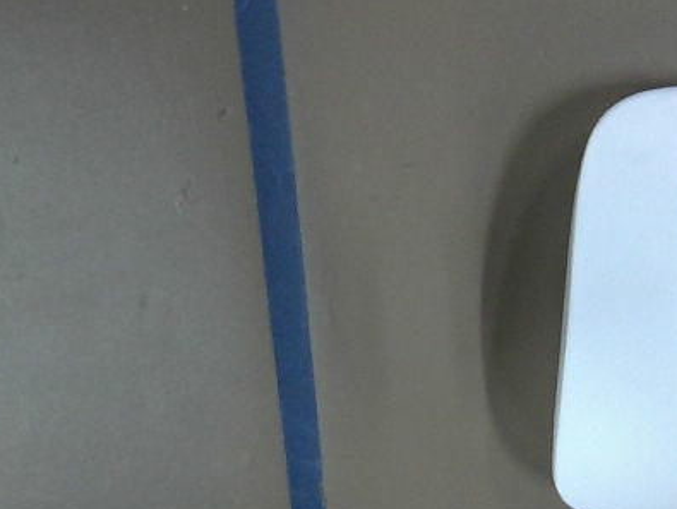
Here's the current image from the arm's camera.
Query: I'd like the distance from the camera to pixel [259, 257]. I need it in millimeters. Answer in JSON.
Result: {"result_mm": 202}
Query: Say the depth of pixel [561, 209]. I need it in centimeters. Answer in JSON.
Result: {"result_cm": 19.4}
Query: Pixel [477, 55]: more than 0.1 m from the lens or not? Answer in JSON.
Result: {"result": true}
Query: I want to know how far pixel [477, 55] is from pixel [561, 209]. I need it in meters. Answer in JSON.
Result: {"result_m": 0.043}
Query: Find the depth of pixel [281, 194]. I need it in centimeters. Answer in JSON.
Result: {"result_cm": 19.7}
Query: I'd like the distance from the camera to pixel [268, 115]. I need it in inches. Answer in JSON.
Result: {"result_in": 7.6}
